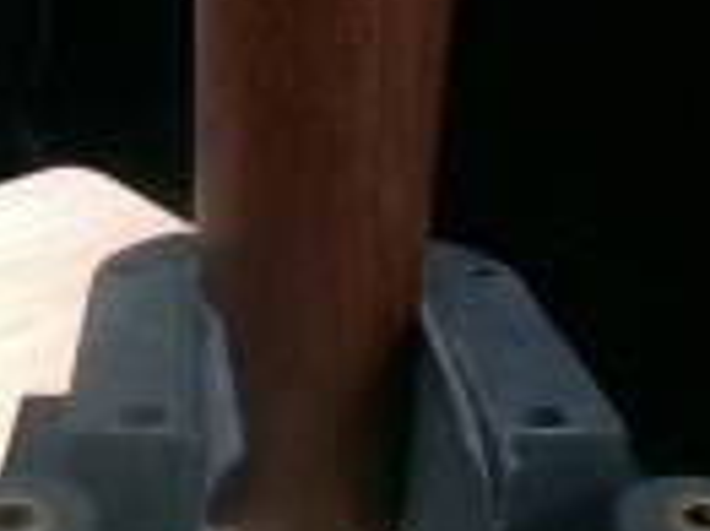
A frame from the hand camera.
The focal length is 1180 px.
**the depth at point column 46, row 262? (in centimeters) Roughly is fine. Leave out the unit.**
60

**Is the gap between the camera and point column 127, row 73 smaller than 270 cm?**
yes

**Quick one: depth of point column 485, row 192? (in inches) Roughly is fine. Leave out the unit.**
51

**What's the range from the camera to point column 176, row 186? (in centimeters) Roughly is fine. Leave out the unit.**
151

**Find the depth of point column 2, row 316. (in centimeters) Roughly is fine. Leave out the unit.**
55

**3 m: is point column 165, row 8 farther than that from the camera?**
no

